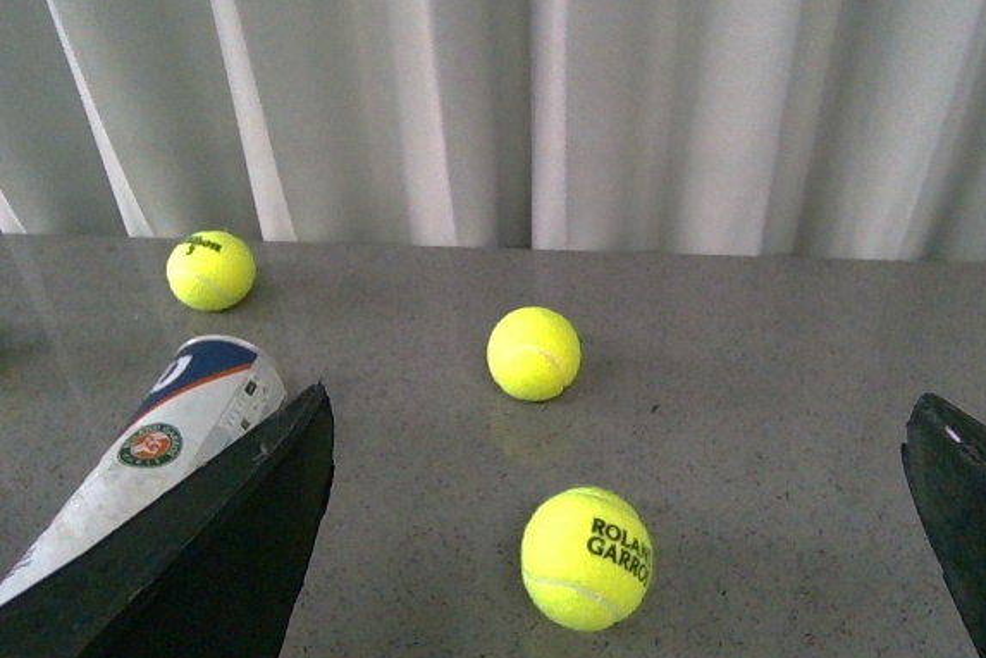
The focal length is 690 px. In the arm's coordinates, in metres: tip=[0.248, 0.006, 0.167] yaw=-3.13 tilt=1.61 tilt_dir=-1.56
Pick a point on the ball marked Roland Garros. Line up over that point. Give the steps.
Ball marked Roland Garros: pixel (589, 558)
Where the gripper would land: below the picture
Gap right in the picture ≈ 0.003 m
Gap up in the picture ≈ 0.147 m
Picture right, in the arm's axes = (cos(yaw), sin(yaw)) = (cos(-3.13), sin(-3.13)) = (-1.000, -0.012)
Picture up, in the arm's axes = (-sin(yaw), cos(yaw)) = (0.012, -1.000)
Move = gap right * picture right + gap up * picture up = 0.003 * (-1.000, -0.012) + 0.147 * (0.012, -1.000) = (-0.001, -0.147) m
Target = tip + move = (0.248, 0.006) + (-0.001, -0.147) = (0.247, -0.141) m
Distance to move = sqrt((-0.001)^2 + (-0.147)^2) = 0.147 m
Lined up already (within 0.02 m)? 0.147 >= 0.02, so no
